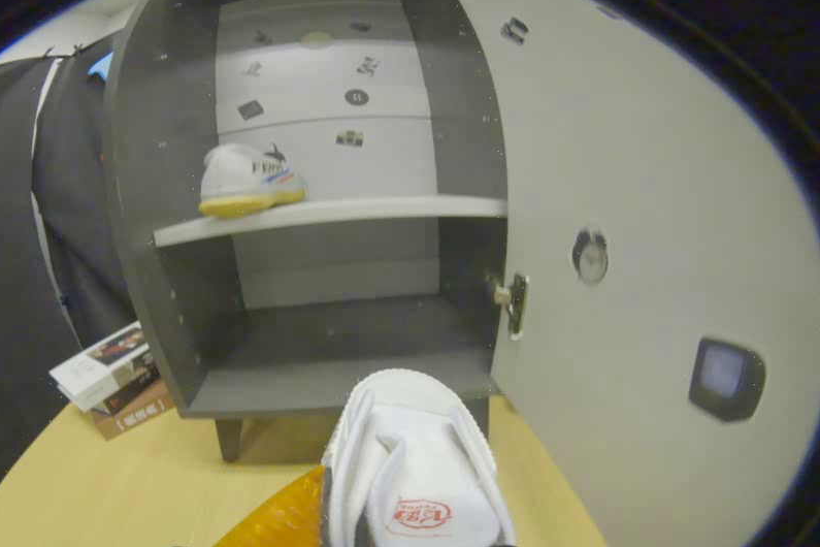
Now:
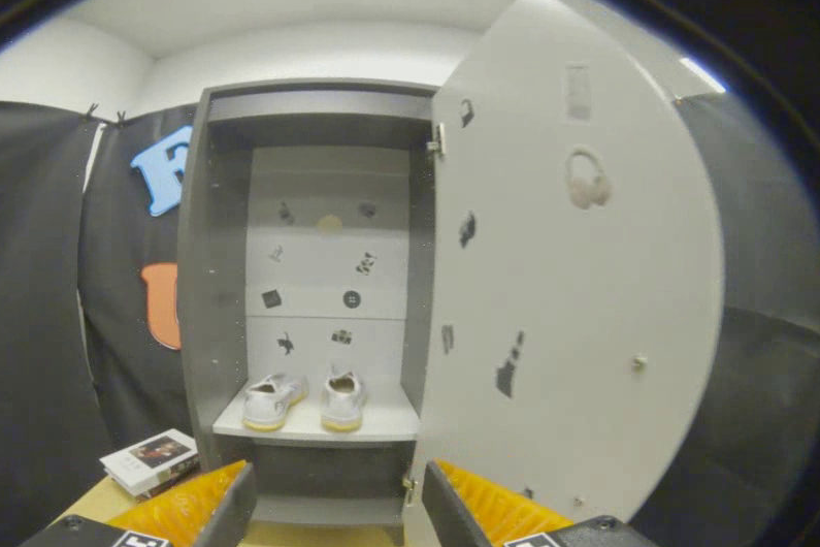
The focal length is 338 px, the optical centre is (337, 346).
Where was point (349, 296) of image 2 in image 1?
[352, 95]
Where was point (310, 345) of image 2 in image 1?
[309, 153]
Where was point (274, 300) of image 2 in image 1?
[255, 110]
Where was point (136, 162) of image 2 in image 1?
[94, 69]
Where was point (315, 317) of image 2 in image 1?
[311, 120]
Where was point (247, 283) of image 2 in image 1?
[217, 102]
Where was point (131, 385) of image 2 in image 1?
[99, 286]
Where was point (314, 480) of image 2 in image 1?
[336, 342]
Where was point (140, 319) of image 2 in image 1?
[102, 205]
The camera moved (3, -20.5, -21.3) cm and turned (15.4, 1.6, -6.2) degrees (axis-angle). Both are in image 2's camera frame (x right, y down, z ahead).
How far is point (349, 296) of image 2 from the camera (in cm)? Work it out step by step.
Same point in image 1: (352, 95)
Lens distortion: too large to triangulate
Depth by eye ≈ 71.2 cm
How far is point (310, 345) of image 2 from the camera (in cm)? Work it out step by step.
Same point in image 1: (309, 153)
Lens distortion: too large to triangulate
Depth by eye ≈ 73.2 cm
